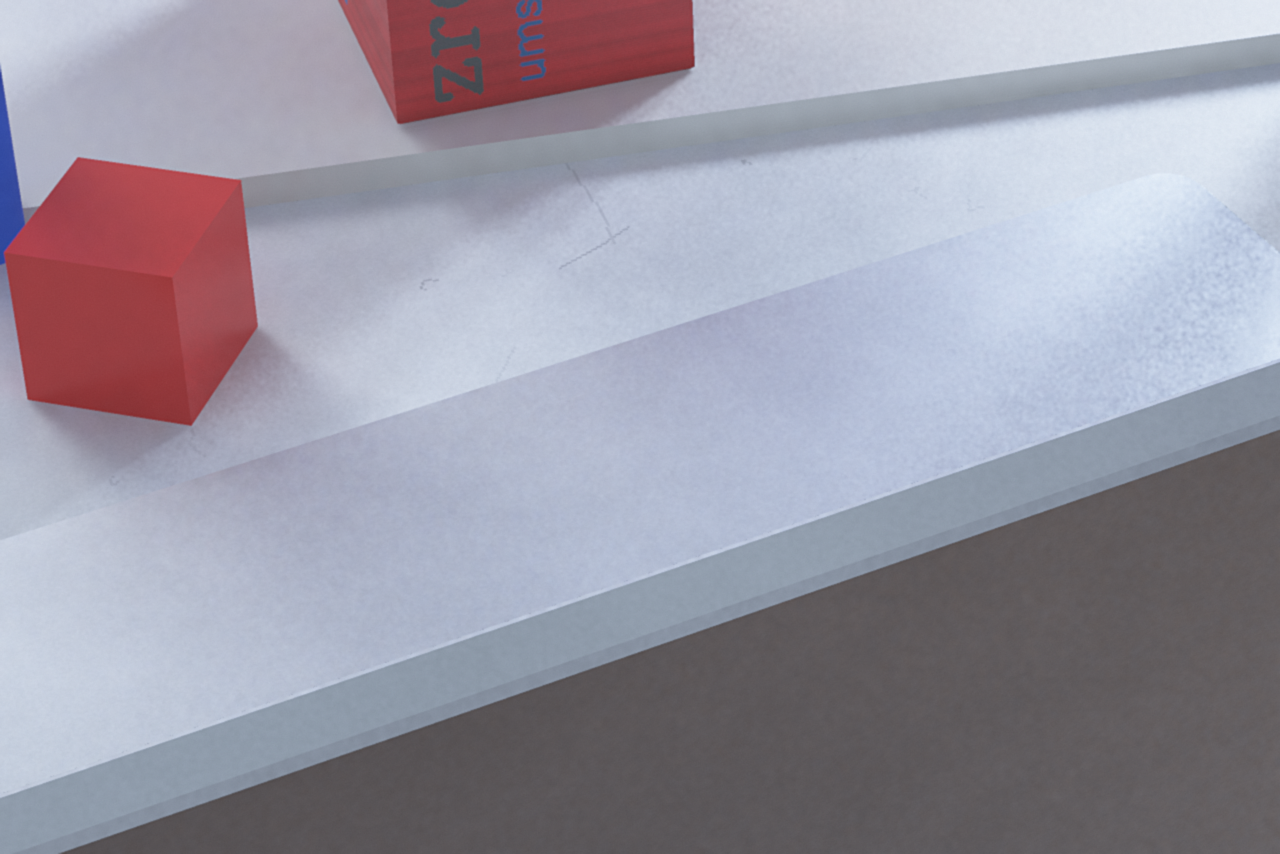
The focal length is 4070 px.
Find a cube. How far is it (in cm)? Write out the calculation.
Pixel: (132, 290)
Edge pixels: (113, 413), (148, 167)
Size in the image = √((148 − 113)² + (413 − 167)²) = 248 px
Actual size ≈ 4.9 cm
Distance from the camera = focal length × actual size / size in the image = 4070 × 4.9 / 248 = 80.4 cm
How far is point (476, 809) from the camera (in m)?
0.403
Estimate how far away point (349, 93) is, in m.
0.874
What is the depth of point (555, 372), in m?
0.780
